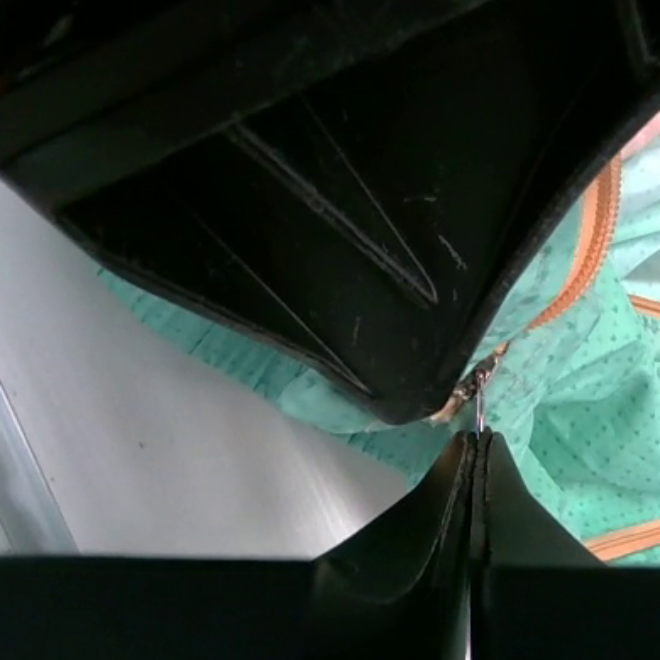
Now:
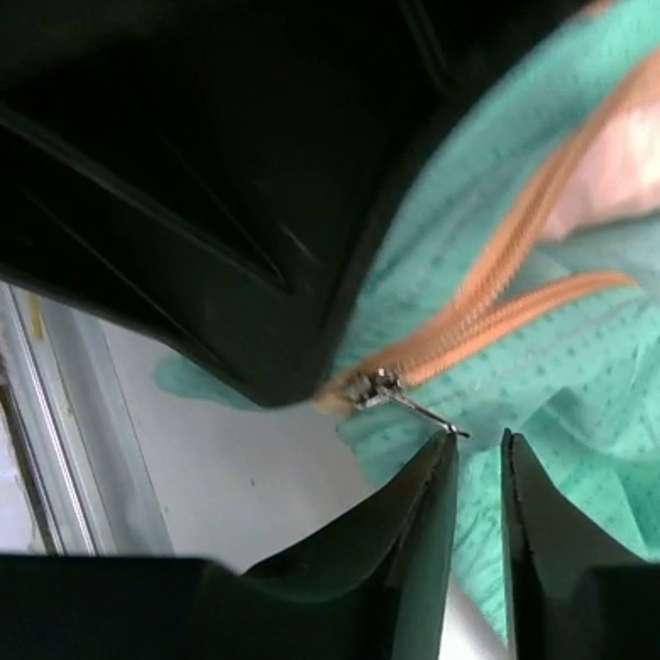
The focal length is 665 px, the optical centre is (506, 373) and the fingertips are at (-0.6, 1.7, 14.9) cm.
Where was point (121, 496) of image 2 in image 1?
[1, 472]
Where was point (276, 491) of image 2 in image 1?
[166, 450]
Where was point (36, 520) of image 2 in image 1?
out of view
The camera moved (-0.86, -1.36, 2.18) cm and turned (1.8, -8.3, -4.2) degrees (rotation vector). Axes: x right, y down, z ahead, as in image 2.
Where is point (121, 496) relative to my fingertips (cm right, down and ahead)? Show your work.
Same point in image 1: (1, 472)
Lens distortion: small
Without the rotation = (1, 472) rotated by (-1.8, 8.3, 4.2) degrees = (131, 453)
Parallax in y = 453 - 496 = -43 px
Pixels from centre = 453 - 373 = 80 px
Depth = (focal length * move down - pixels from centre * move ahead) / parallax = (665 * (-1.36) - 80 * 2.18) / (-43) = (-904.4 - 174.4) / (-43) = -1078.8 / (-43) = 25.1 cm
Right of the camera ~ -14.7 cm
Down from the camera ~ 4.7 cm
From the fingertips = (right, down, depth) - fingertips = (-14.7, 4.7, 25.1) - (-0.6, 1.7, 14.9) = (-14.1, 3.0, 10.2) cm
Is that point where the fingertips would close? no
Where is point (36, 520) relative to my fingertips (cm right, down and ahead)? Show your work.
Same point in image 1: out of view, so can't triangulate
Estimated depth ~ 24.2 cm
Right of the camera ~ -17.4 cm
Down from the camera ~ 5.4 cm
From the fingertips = (right, down, depth) - fingertips = (-17.4, 5.4, 24.2) - (-0.6, 1.7, 14.9) = (-16.8, 3.7, 9.3) cm
Is that point where the fingertips would close? no
